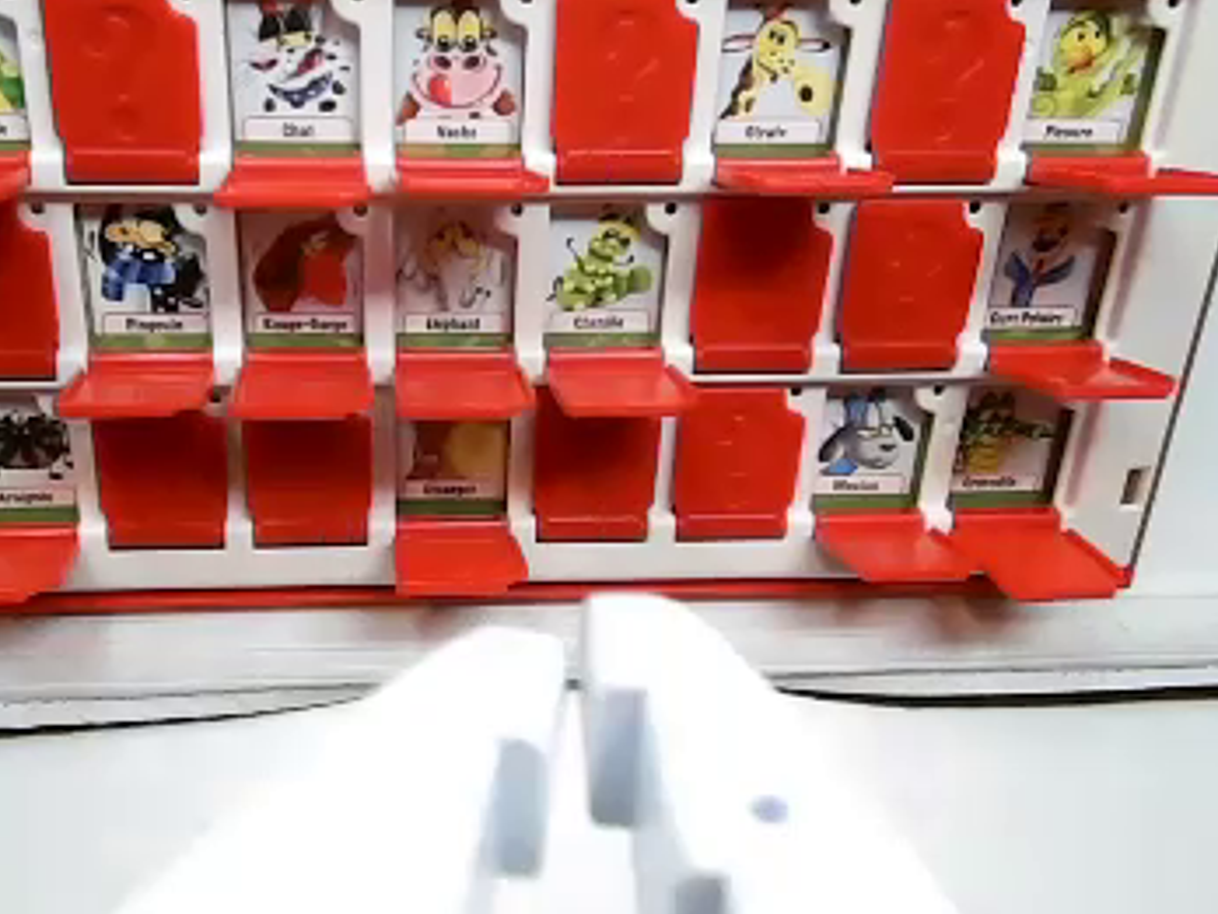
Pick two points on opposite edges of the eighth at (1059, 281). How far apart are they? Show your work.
True size ≈ 2.3 cm
Edge pixels: (996, 271), (1097, 288)
Size in the image = √((1097 - 996)² + (288 - 271)²) = 102 px
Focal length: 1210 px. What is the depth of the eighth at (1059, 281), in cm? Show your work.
Depth = focal length · true size / size in the image = 1210 · 2.3 / 102 = 27.3 cm
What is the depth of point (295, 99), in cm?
23.7
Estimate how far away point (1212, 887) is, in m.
0.283
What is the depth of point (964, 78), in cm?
23.6
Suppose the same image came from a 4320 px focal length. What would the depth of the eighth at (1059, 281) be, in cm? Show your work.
Depth = focal length · true size / size in the image = 4320 · 2.3 / 102 = 97.4 cm
